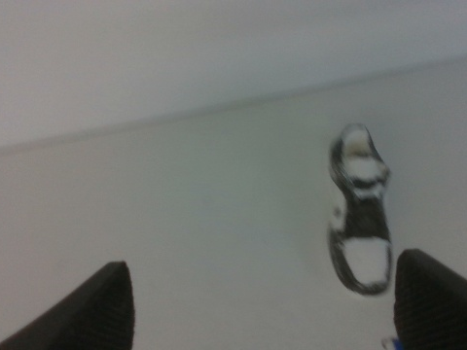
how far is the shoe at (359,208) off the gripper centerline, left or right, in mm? right 88 millimeters
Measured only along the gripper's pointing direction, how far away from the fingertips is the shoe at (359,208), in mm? roughly 240 millimeters
